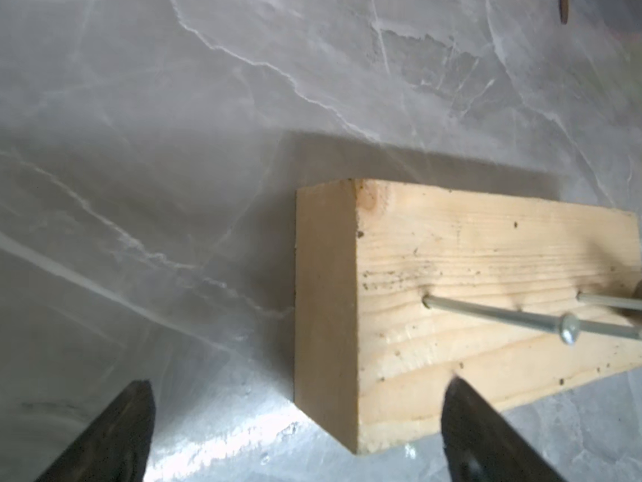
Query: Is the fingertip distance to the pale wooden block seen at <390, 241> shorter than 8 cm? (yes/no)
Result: yes
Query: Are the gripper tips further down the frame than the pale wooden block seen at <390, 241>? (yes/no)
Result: yes
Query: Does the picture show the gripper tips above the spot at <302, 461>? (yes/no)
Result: yes
